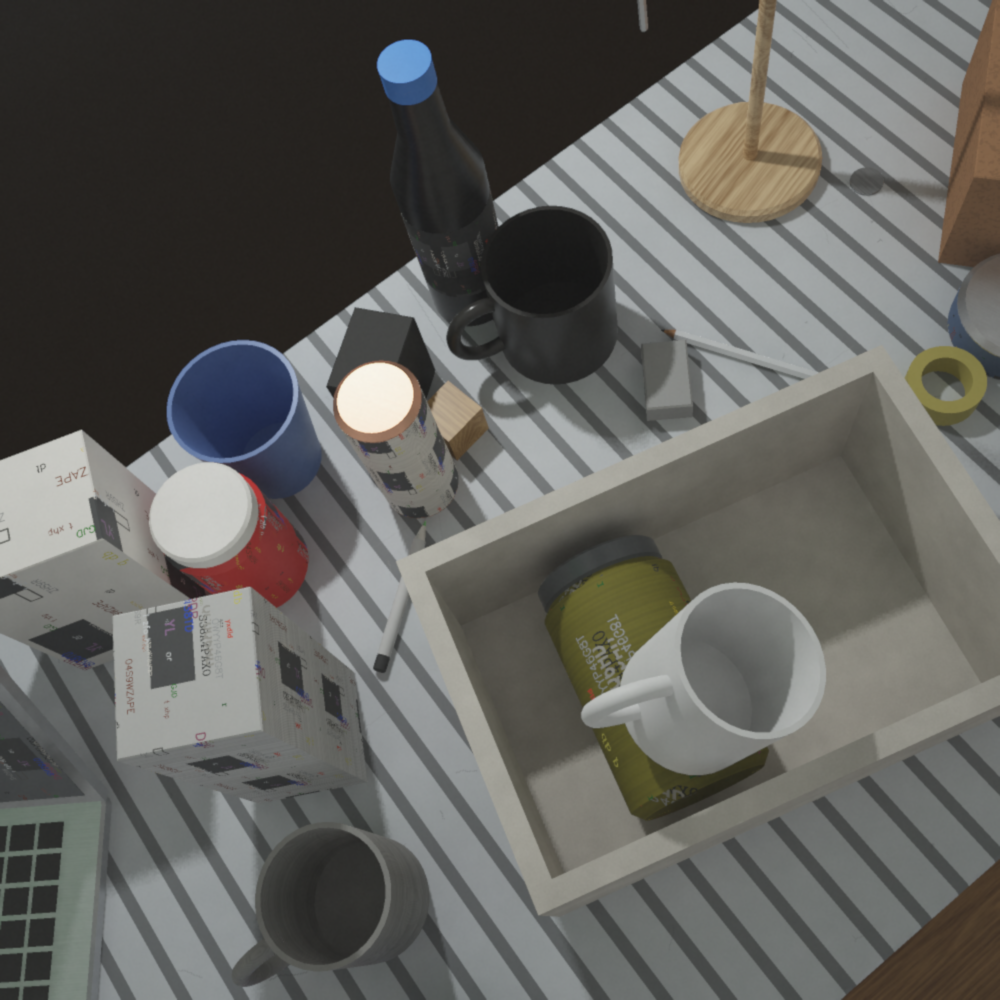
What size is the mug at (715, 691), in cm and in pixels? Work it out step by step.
Physical span ≈ 10.7 cm
Opposite edges: (648, 754), (800, 614)
Span in the image = √((800 - 648)² + (754 - 614)²) = 207 px
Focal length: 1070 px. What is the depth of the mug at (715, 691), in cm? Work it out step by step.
Distance from the camera = focal length × physical span / span in the image = 1070 × 10.7 / 207 = 55.3 cm
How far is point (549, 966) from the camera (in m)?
0.62
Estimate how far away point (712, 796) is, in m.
0.64
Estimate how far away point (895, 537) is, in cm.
67.7
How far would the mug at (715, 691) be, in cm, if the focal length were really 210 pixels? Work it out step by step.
Distance from the camera = focal length × physical span / span in the image = 210 × 10.7 / 207 = 10.9 cm
